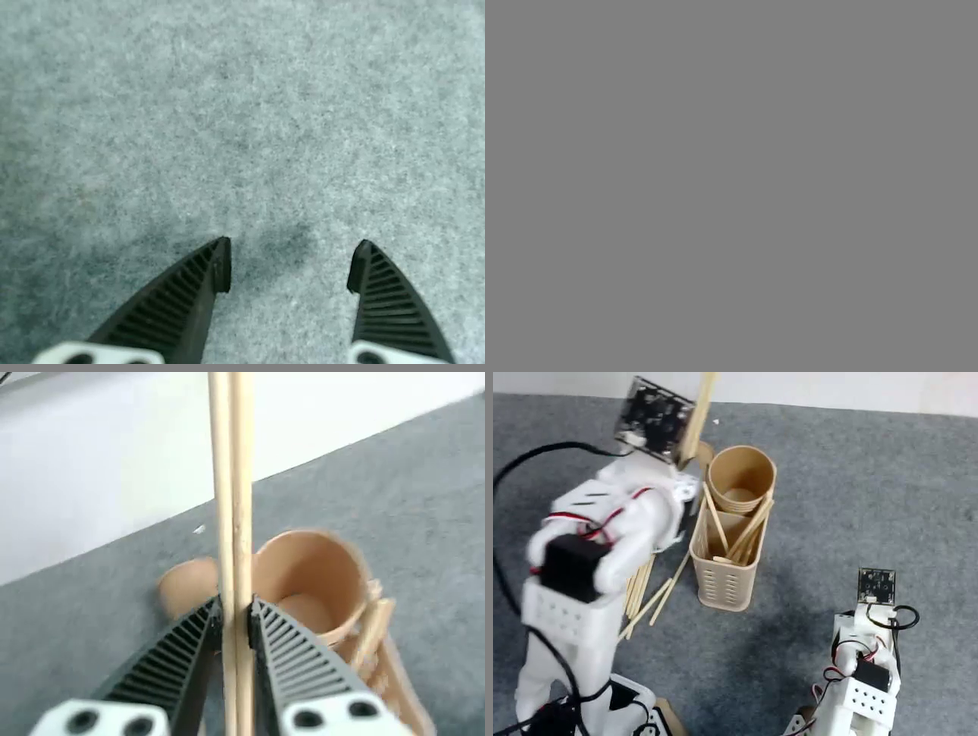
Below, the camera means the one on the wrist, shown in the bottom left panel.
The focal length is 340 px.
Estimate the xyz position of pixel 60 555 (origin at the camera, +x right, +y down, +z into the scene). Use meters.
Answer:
(-0.256, 0.002, 0.481)

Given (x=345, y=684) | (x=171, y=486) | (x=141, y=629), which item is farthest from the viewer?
(x=171, y=486)

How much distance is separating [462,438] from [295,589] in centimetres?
40.5

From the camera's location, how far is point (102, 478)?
0.42 meters

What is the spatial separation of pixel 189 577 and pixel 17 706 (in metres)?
0.24

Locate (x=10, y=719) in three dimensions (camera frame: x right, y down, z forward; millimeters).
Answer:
(-250, 180, 367)

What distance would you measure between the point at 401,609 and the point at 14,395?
44.5cm

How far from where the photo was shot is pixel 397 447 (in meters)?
0.52

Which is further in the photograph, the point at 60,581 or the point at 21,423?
the point at 60,581

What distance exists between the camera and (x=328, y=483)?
0.50 metres

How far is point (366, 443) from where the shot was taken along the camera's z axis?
0.54 metres

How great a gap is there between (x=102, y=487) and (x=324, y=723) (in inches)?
16.78

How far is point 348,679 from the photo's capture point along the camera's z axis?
0.08m

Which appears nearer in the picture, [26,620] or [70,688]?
[70,688]

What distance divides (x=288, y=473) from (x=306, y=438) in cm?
5.6

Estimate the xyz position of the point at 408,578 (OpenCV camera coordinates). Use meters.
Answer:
(0.189, 0.029, 0.392)

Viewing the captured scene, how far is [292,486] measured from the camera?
50.6cm

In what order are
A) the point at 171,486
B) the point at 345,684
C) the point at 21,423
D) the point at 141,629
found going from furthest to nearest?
the point at 171,486 → the point at 141,629 → the point at 21,423 → the point at 345,684

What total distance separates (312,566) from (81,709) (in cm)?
21.2

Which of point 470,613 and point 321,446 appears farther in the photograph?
point 321,446

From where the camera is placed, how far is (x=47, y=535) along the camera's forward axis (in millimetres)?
450

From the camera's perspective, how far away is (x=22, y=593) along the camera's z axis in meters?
0.47

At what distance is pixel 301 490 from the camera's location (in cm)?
49.9
